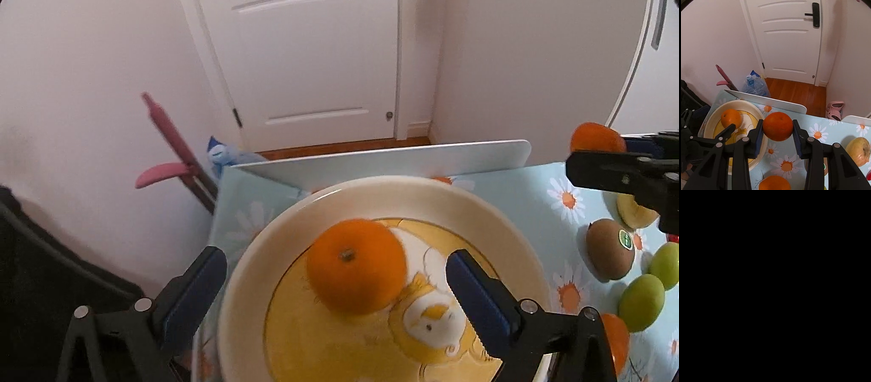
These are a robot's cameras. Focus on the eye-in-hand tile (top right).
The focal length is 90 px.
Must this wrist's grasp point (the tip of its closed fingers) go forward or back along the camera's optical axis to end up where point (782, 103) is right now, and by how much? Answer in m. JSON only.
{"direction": "forward", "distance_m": 0.086}

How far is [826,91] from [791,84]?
53.0cm

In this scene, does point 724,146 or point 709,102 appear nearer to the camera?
point 724,146

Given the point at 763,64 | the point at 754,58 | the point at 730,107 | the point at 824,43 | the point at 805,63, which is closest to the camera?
the point at 730,107

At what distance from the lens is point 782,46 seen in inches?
36.87

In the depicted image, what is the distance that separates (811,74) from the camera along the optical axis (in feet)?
3.697

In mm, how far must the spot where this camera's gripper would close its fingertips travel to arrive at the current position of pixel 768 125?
33

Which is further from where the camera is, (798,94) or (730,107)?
(798,94)

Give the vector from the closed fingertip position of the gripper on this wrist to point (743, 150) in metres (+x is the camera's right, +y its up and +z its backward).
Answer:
(-0.029, -0.002, 0.068)

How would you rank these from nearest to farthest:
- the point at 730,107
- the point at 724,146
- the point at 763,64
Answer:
1. the point at 724,146
2. the point at 730,107
3. the point at 763,64

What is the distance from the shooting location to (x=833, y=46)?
2.262ft

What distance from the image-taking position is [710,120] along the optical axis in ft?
0.695

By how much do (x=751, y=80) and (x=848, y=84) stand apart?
0.815 metres

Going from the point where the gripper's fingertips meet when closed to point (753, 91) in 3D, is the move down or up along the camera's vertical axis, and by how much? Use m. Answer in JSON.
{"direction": "up", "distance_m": 0.074}

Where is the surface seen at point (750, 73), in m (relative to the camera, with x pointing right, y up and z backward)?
(-0.331, 0.285, -1.134)

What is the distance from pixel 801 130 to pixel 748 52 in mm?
1112

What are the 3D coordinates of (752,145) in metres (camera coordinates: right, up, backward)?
(-0.021, -0.044, -0.068)

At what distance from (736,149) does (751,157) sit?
14 millimetres

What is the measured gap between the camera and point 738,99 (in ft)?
0.914

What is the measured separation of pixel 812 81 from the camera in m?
1.201

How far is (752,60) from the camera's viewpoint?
1.093 meters

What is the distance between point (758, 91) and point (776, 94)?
46.7 centimetres

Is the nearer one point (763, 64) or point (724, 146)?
point (724, 146)

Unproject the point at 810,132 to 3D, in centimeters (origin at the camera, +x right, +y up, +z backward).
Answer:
(8.2, -8.8, -18.7)

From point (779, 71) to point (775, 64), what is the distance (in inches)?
4.92

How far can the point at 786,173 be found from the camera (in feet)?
0.451

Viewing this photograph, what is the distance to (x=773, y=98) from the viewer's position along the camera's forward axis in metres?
1.208
